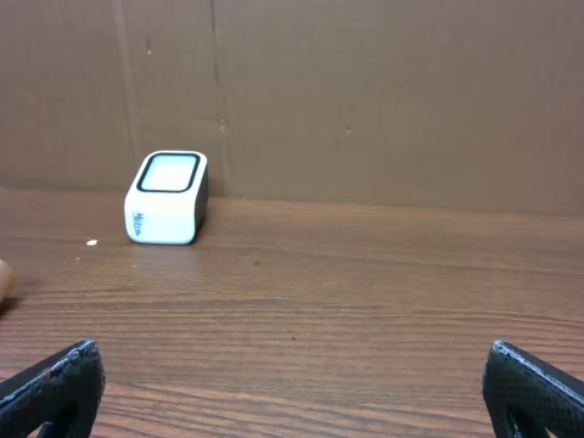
### Does the surface at column 533, row 336 appear closer to the camera than the surface at column 333, row 225 in this picture? Reply YES or NO.
YES

### Does the surface at column 507, row 209 appear closer to the camera than the surface at column 45, row 305 in this picture? Reply YES or NO.
NO

### Does the surface at column 253, row 257 appear closer to the camera than the surface at column 219, row 48 in this picture? Reply YES or NO.
YES

### Estimate how far the surface at column 559, row 41 lies from the surface at column 219, row 48 in the physical scene. (Unit: cm) Tell me briefly.
Roughly 46 centimetres.

